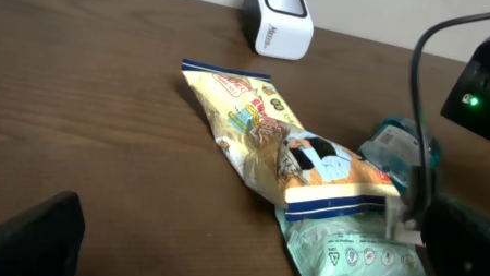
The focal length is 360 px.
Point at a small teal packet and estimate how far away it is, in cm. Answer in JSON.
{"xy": [341, 251], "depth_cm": 25.8}
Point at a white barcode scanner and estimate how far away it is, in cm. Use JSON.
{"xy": [278, 26], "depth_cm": 49.0}
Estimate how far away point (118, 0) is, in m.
0.499
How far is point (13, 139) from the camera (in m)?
0.270
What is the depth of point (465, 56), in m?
0.852
